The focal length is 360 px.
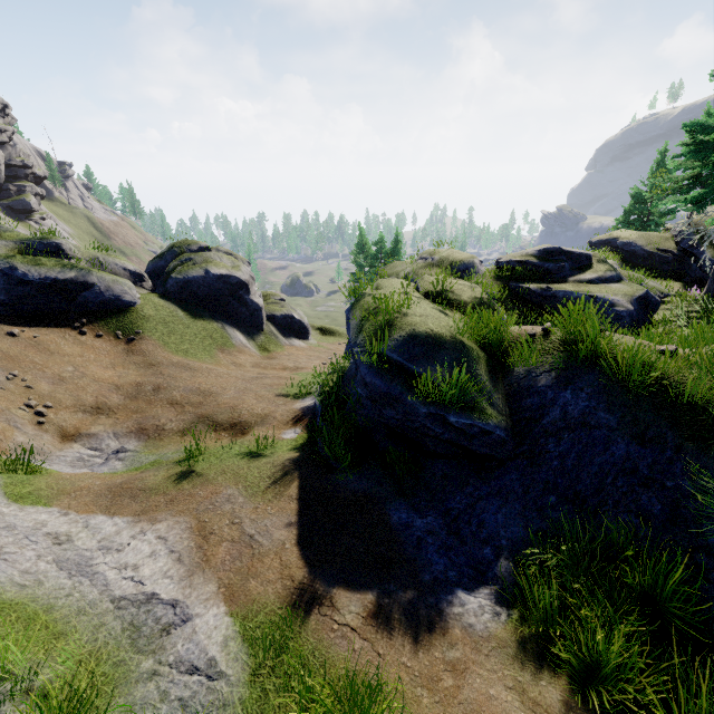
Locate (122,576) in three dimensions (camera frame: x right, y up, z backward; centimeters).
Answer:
(-352, -329, -535)

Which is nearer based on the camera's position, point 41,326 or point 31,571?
point 31,571

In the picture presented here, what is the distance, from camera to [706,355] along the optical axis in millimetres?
5426

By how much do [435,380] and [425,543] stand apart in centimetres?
268

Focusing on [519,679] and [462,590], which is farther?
[462,590]

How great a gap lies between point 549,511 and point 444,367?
278 cm

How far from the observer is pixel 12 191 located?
168 feet

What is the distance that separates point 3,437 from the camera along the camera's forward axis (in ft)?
28.4

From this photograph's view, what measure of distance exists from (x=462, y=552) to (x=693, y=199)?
17428 millimetres

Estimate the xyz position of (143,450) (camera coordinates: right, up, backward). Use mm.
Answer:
(-5910, -2577, -9875)

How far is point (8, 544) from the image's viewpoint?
5266 mm

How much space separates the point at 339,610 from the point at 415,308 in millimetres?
6142

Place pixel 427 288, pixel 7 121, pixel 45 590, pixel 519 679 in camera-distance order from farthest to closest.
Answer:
pixel 7 121 > pixel 427 288 > pixel 45 590 > pixel 519 679

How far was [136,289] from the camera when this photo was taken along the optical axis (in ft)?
60.3

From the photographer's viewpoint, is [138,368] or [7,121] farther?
[7,121]

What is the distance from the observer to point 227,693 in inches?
155

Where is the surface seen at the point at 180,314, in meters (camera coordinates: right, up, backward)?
(-9.06, 2.20, -18.30)

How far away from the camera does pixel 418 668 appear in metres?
4.11

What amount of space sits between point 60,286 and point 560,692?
18.6 m

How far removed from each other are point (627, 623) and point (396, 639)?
108 inches

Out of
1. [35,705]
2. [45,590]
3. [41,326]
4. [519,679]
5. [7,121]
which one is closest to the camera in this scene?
[35,705]

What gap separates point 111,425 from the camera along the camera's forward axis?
10820 mm

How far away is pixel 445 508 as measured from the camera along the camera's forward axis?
6.47 meters
